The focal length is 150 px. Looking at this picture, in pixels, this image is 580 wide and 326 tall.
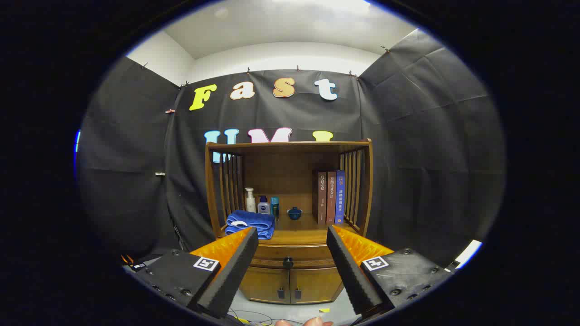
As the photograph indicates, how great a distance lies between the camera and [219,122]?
113.6 cm

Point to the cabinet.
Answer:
[290, 280]

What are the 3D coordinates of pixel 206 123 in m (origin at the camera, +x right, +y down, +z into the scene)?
(-0.787, -0.471, 1.125)

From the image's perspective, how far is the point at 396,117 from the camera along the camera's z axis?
85.7 centimetres

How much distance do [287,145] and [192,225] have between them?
136.6 cm

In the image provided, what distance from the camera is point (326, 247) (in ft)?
1.44

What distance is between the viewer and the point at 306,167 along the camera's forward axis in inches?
31.39

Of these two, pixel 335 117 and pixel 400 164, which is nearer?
pixel 400 164

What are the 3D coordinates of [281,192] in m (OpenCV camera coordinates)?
(-0.065, 0.148, 0.798)

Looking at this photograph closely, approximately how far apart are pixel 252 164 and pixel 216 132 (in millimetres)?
643

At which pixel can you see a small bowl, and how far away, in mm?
(294, 213), 674 mm

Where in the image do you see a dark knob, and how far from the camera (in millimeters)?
[287,261], 443 millimeters

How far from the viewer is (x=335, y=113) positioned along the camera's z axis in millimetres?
1200

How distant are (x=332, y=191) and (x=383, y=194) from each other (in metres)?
0.67

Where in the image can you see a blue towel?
[250,224]

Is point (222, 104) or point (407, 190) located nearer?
point (407, 190)

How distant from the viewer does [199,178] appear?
1099 millimetres

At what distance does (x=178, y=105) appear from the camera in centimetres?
108.6

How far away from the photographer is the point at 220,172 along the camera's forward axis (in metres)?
0.57

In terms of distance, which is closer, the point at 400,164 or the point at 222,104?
the point at 400,164

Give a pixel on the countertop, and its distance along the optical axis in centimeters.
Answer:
[297,235], 52.9 centimeters

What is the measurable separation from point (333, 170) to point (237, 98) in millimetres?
1131
